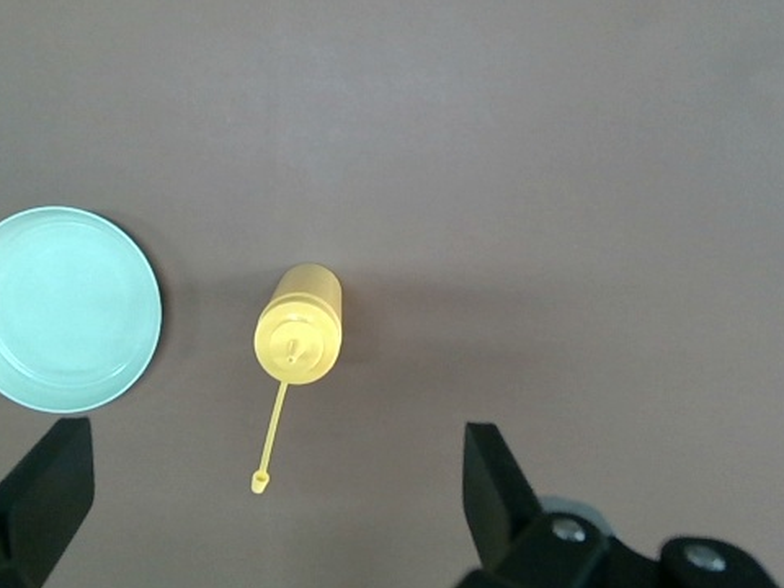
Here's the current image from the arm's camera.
- the yellow bottle forward separation from the jaw tips along the tool axis: 27 cm
